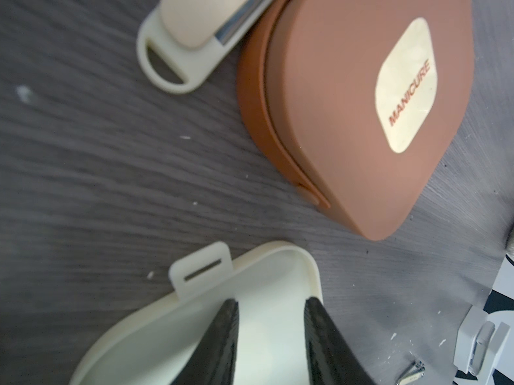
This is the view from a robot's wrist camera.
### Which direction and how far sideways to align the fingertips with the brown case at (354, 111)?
29 millimetres to the right

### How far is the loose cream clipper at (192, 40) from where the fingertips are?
97 millimetres

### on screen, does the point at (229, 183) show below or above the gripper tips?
above

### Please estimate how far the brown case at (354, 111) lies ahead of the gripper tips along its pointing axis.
12 millimetres

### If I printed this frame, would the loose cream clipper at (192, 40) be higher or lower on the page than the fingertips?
higher

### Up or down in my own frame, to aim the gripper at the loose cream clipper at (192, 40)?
up

